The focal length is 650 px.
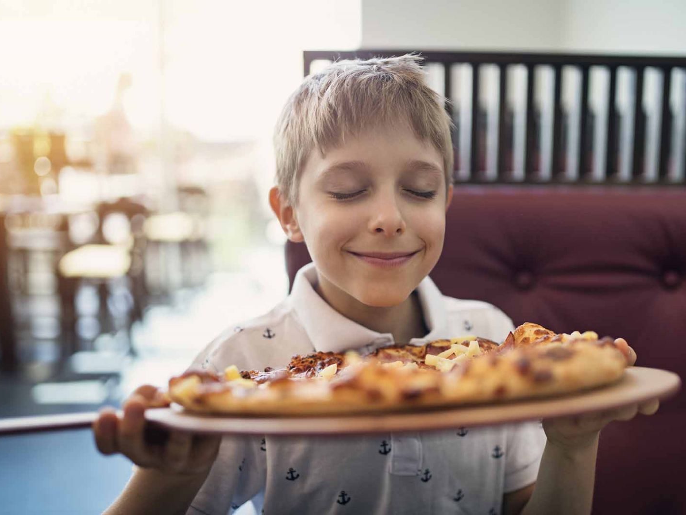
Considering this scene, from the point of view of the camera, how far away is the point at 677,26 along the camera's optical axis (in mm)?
2227

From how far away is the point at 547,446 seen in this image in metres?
0.76

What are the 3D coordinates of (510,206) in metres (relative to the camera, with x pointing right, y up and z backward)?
(0.29, 0.09, -1.11)

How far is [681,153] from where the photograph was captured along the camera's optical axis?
134 centimetres

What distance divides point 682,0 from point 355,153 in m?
1.85

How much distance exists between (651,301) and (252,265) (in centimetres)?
603

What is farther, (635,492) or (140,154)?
(140,154)

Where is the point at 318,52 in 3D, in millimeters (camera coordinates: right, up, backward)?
(-41, 347, -1112)

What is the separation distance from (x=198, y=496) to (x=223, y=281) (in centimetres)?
577

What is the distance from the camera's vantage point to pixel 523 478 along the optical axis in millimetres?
919

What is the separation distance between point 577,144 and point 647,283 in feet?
1.10

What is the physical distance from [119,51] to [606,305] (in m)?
6.21

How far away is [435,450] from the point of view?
872 mm

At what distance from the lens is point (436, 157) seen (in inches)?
31.9

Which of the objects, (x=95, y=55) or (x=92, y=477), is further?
(x=95, y=55)

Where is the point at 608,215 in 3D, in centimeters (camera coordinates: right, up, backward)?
(45, 7, -110)

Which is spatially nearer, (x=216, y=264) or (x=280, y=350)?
(x=280, y=350)

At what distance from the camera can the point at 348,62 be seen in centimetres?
91

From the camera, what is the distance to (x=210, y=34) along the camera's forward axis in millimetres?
6133

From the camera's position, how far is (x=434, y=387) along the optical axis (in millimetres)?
428

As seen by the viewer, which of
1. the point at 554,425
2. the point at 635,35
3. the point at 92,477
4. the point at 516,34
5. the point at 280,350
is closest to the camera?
the point at 554,425

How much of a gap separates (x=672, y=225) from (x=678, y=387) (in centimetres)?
72

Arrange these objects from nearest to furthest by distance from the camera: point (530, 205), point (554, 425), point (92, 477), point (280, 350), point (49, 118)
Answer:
point (554, 425) < point (280, 350) < point (530, 205) < point (92, 477) < point (49, 118)
